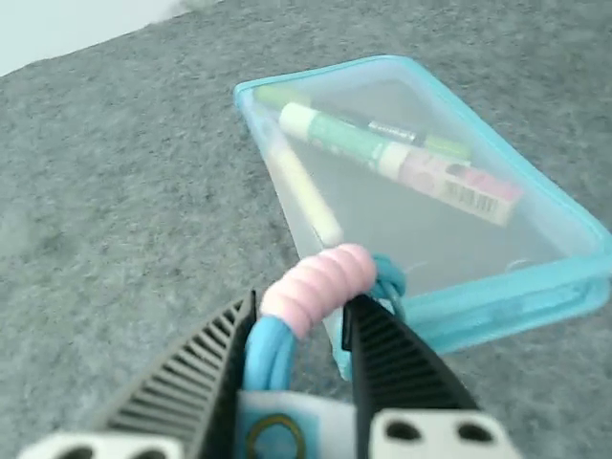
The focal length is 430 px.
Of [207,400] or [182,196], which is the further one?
[182,196]

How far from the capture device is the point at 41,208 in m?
0.287

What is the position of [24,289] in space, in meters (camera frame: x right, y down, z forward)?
(-0.162, 0.034, 0.251)

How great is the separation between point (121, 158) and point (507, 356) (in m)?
0.267

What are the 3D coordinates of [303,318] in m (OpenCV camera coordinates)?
(0.000, 0.022, 0.108)

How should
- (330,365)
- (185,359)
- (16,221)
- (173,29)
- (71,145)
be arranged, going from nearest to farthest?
(185,359) < (330,365) < (16,221) < (71,145) < (173,29)

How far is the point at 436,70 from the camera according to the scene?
306 mm

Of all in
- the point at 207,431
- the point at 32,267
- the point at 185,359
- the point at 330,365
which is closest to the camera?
the point at 207,431

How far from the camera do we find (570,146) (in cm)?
25.2

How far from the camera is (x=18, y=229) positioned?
27.9 centimetres

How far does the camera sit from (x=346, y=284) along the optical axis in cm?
11.9

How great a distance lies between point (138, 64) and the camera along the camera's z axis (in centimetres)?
36.7

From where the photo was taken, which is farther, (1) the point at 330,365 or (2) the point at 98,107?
(2) the point at 98,107

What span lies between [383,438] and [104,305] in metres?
0.206

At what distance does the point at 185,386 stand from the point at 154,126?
0.880 ft

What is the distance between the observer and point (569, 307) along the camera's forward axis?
0.565 feet

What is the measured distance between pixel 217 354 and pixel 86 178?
24.5 cm

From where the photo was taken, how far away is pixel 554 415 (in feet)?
0.579

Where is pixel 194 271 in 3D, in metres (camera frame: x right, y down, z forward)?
(-0.061, 0.023, 0.242)

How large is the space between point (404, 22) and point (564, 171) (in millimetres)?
179

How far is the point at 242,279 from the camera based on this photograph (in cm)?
23.4

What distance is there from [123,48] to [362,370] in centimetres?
38.8

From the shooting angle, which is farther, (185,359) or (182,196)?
(182,196)
